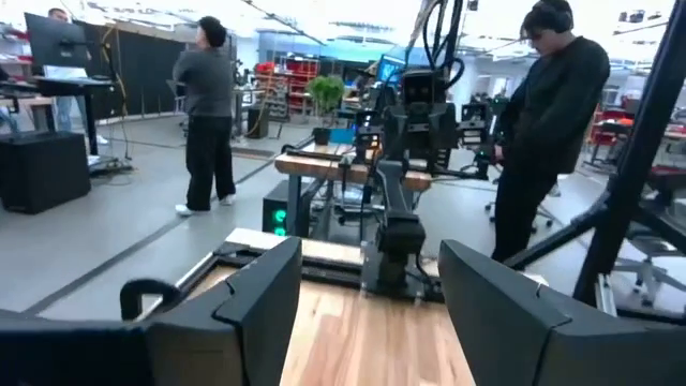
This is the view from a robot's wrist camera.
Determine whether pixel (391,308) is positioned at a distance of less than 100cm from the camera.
yes
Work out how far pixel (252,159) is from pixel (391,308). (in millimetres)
4494
